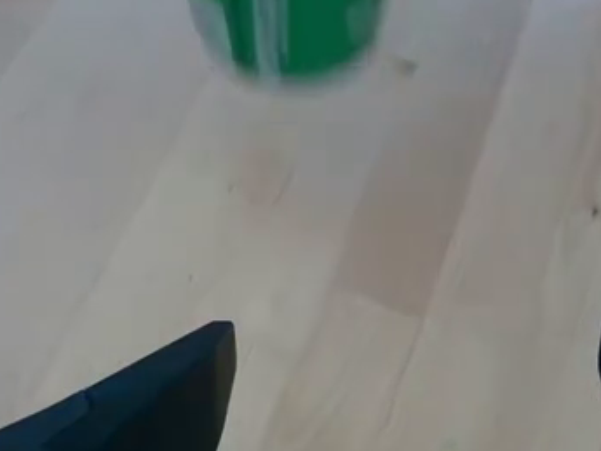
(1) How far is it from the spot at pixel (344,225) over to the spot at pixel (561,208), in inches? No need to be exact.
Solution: 4 in
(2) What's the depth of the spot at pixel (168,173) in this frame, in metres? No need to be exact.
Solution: 0.28 m
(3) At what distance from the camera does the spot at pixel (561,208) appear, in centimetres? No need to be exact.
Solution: 27 cm
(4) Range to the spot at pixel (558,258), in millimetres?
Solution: 261 mm
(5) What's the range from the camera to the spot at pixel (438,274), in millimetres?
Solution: 259 mm
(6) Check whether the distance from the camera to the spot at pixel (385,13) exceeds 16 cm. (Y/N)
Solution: Y
